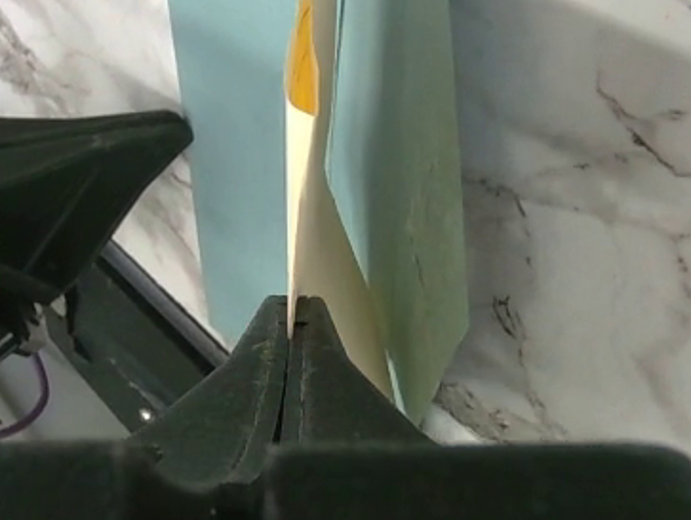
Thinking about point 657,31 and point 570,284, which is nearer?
point 657,31

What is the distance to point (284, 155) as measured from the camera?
256 millimetres

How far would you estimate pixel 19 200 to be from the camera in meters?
0.260

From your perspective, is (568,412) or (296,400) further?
(568,412)

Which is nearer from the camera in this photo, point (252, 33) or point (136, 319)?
point (252, 33)

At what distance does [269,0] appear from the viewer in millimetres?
228

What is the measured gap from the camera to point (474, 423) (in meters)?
0.244

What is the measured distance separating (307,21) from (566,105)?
0.217 feet

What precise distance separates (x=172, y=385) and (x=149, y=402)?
0.142 feet

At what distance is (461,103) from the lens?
19.3 cm

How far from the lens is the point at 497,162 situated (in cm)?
19.3

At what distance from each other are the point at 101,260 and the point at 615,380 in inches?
12.30

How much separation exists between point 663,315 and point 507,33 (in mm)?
76

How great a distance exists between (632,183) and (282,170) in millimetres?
127

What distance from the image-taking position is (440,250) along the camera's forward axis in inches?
7.97

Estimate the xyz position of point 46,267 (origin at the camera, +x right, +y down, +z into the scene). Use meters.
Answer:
(-0.113, 0.003, 0.281)

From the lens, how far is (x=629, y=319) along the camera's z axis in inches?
7.28

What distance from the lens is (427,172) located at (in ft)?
0.644

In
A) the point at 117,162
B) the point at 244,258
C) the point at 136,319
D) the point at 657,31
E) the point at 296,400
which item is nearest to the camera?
the point at 296,400

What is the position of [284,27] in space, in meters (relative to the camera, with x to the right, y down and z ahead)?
(-0.019, -0.072, 0.229)

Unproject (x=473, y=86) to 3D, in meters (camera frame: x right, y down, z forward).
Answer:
(0.032, -0.044, 0.189)

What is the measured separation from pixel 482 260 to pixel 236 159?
0.111 metres

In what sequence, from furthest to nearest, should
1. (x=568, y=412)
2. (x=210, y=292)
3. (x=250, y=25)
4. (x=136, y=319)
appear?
(x=136, y=319) → (x=210, y=292) → (x=250, y=25) → (x=568, y=412)
